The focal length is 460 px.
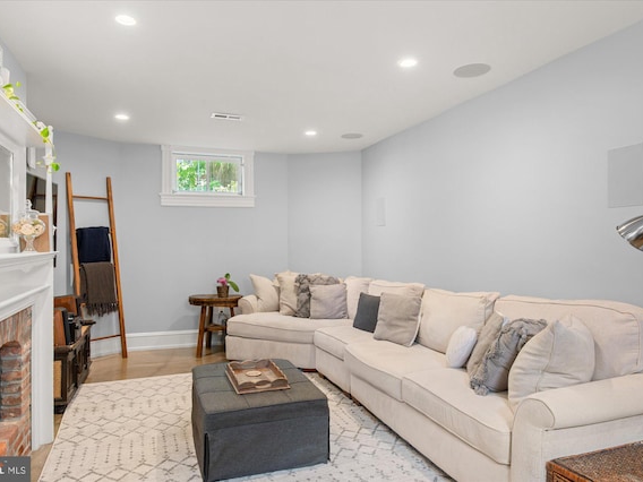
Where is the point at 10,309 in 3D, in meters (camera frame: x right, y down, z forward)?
(-1.61, 0.36, 2.34)

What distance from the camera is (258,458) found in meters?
2.54

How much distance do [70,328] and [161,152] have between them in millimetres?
2763

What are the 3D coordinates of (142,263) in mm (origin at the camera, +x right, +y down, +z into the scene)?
(-2249, 276, 5678)

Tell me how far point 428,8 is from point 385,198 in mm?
3129

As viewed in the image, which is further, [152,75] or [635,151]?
[152,75]

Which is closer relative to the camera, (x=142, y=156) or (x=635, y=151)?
(x=635, y=151)

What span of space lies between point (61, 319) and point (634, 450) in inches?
149

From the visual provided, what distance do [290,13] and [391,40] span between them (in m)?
0.70

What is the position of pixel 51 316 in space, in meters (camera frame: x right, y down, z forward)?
(-1.84, 0.51, 3.08)

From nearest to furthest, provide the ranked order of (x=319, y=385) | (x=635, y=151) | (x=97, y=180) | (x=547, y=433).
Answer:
(x=547, y=433), (x=635, y=151), (x=319, y=385), (x=97, y=180)

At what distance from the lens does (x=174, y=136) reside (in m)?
5.26

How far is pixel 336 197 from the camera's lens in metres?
6.21

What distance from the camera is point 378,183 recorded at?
223 inches

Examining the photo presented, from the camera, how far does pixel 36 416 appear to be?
9.55 feet

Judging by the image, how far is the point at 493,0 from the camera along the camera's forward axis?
94.3 inches

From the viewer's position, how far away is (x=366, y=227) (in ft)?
19.7

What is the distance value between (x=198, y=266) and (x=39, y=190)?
216 centimetres

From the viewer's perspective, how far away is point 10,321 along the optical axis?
2.49m

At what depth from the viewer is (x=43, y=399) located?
9.70ft

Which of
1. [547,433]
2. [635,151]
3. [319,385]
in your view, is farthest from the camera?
[319,385]

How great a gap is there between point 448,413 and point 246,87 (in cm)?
280
